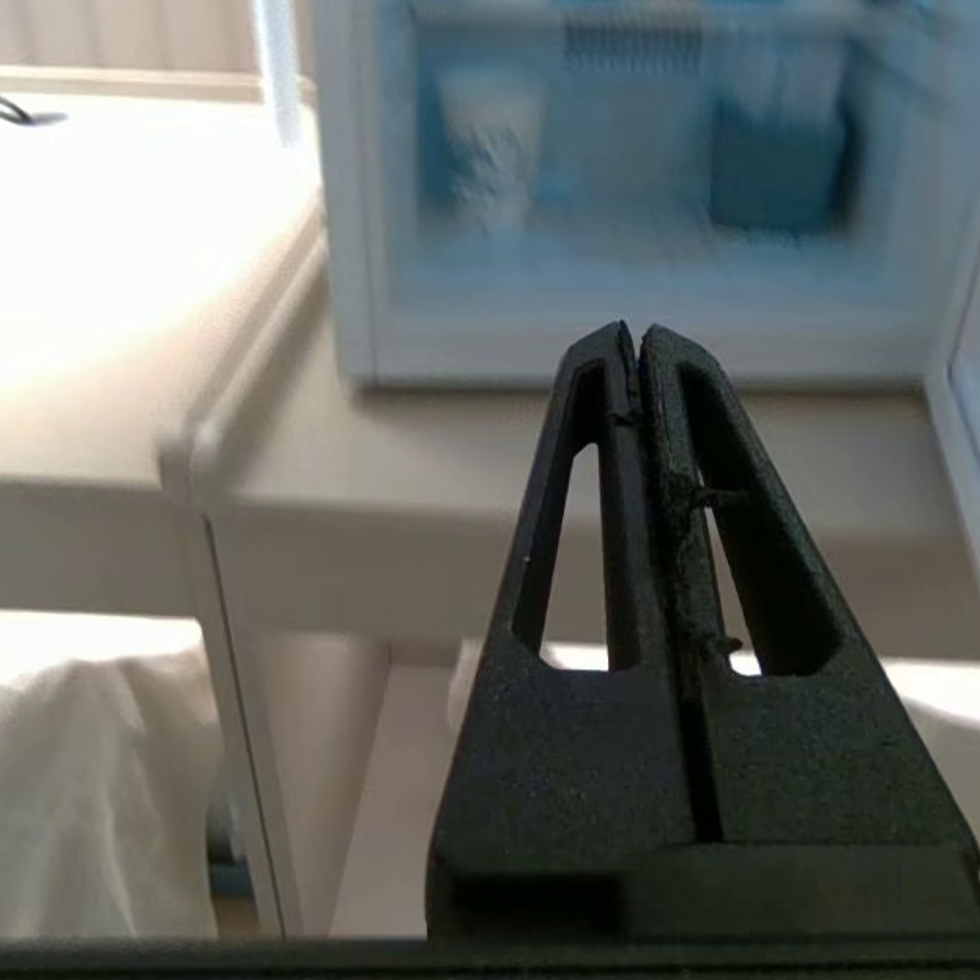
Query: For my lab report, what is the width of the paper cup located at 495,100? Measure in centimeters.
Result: Approximately 5.6cm.
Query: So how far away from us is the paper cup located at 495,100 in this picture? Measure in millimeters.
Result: Approximately 636mm.
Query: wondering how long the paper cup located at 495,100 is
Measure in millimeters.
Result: Approximately 103mm.
